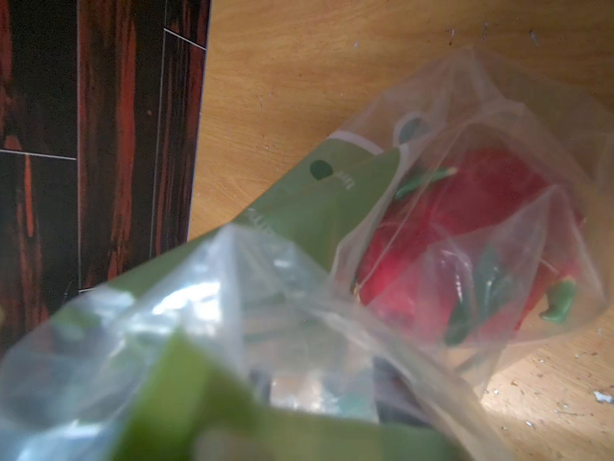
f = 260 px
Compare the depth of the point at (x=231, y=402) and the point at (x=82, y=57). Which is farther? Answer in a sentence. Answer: From the camera's viewpoint, the farther of the point at (x=231, y=402) and the point at (x=82, y=57) is the point at (x=82, y=57).
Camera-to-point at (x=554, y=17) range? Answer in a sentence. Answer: Seen from the camera, the point at (x=554, y=17) lies at a depth of 15 cm.
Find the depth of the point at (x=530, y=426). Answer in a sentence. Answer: The point at (x=530, y=426) has a depth from the camera of 17 cm.
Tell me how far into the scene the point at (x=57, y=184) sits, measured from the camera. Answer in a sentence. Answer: The distance between the lens and the point at (x=57, y=184) is 43 cm.
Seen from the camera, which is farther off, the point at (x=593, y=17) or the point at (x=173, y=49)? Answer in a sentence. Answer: Between the point at (x=173, y=49) and the point at (x=593, y=17), the one that lies farther from the camera is the point at (x=173, y=49).
